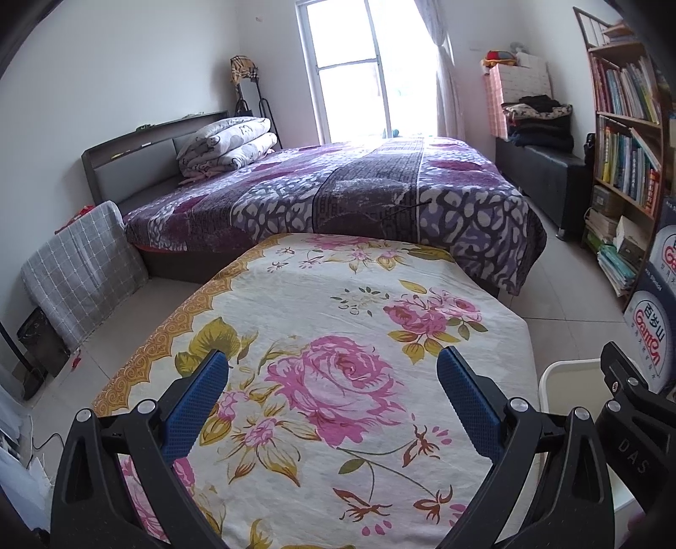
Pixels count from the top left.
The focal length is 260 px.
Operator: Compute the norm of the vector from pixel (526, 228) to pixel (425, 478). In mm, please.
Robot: 566 mm
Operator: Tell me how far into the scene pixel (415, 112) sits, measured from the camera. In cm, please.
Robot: 208.8 cm
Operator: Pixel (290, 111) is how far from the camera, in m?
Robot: 2.377 m
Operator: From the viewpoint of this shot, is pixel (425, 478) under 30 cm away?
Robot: Yes
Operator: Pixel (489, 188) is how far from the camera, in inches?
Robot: 20.5 in
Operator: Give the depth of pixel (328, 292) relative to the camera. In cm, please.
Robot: 43.5 cm
